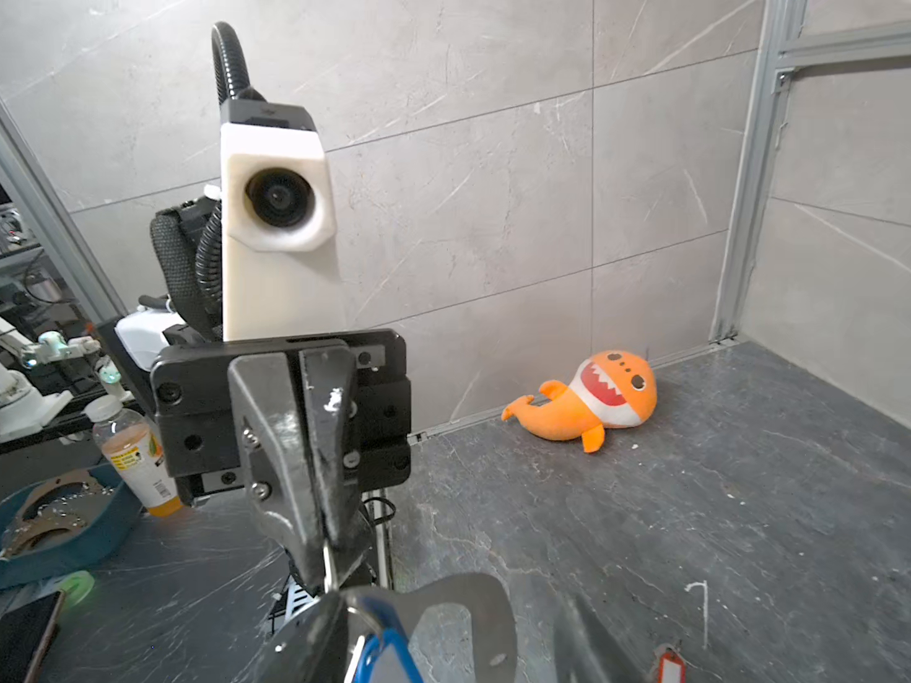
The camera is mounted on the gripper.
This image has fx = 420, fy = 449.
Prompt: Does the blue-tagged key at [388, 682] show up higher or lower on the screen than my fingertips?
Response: lower

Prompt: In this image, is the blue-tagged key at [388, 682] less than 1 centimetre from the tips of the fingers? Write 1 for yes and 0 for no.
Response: 0

